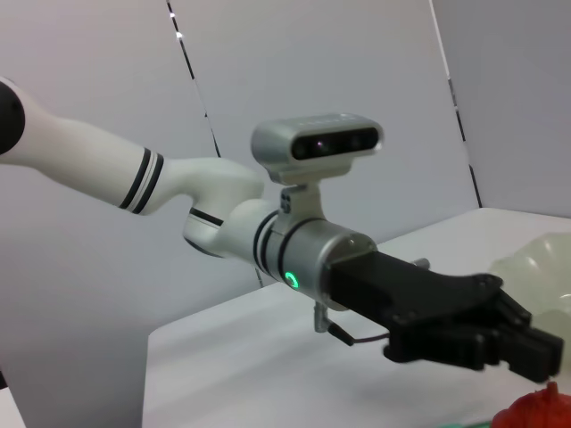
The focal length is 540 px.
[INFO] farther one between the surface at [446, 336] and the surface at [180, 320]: surface at [180, 320]
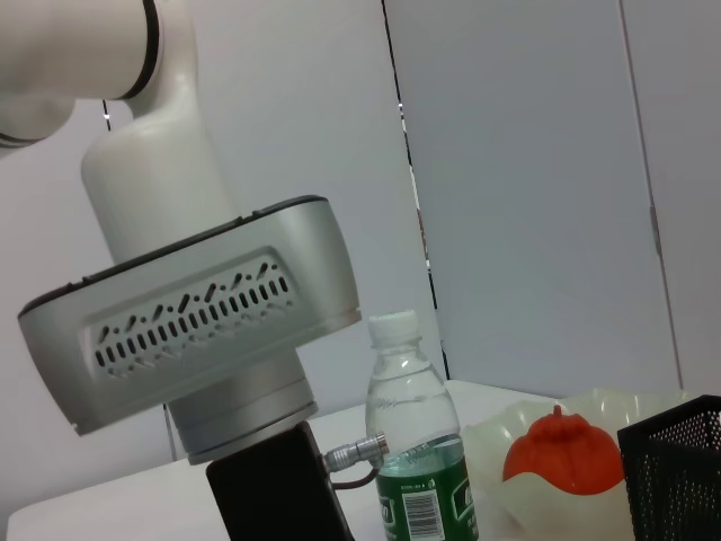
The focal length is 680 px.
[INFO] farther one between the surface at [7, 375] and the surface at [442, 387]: surface at [7, 375]
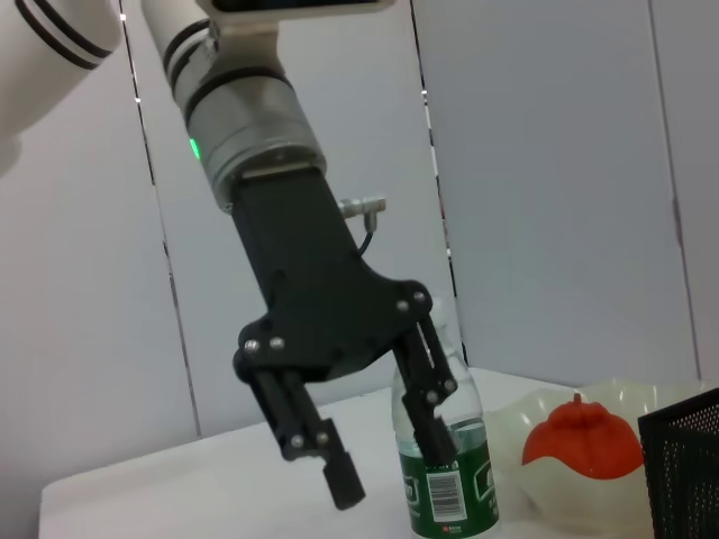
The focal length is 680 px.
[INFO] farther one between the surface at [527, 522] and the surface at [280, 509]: surface at [280, 509]
